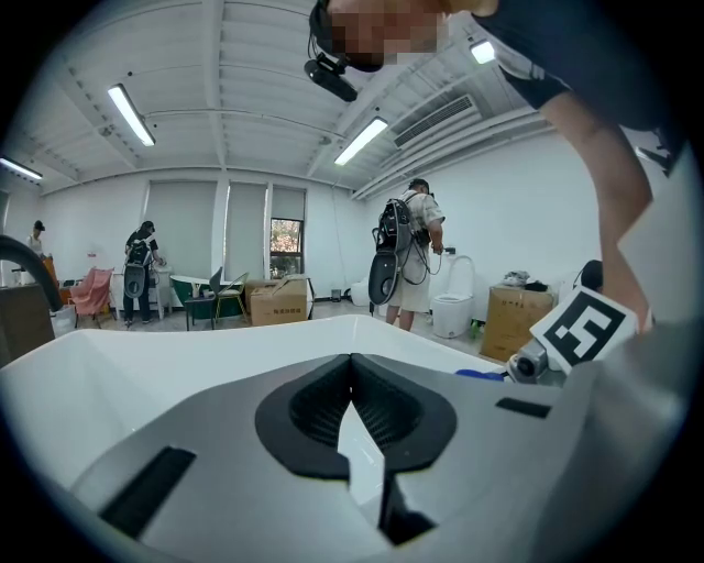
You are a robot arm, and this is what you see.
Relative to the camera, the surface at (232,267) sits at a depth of 2.78 metres.
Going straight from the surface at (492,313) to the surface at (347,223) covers 3.44 metres.
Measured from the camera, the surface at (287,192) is 3.25 metres away.
